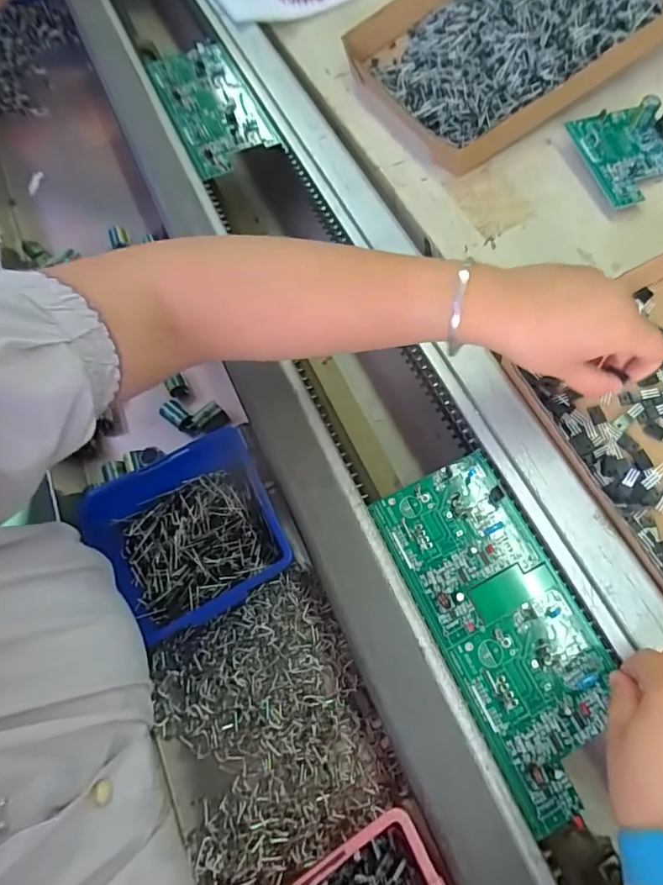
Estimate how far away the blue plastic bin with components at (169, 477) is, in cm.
35.3
